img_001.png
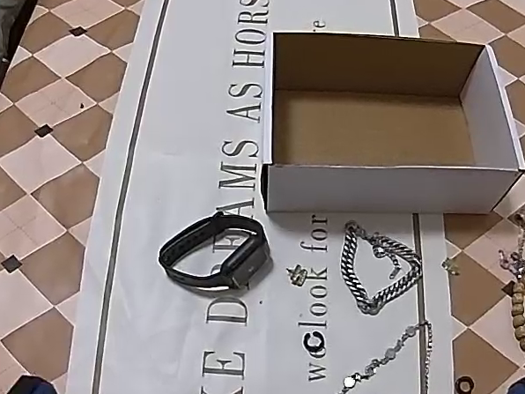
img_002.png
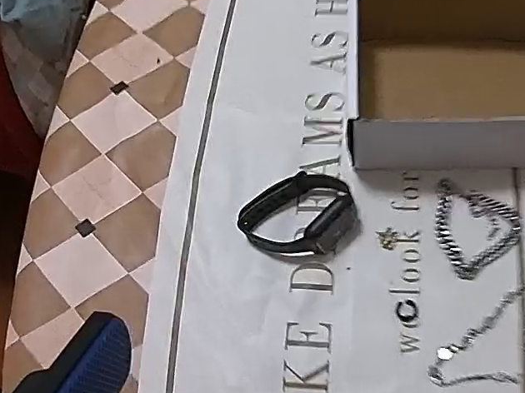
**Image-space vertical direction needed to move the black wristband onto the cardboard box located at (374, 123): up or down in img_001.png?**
up

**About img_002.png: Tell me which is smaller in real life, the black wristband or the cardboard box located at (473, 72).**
the black wristband

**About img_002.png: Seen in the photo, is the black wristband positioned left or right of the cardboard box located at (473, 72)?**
left

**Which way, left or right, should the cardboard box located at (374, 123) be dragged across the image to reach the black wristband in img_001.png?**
left

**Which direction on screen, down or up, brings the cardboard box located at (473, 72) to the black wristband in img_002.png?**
down

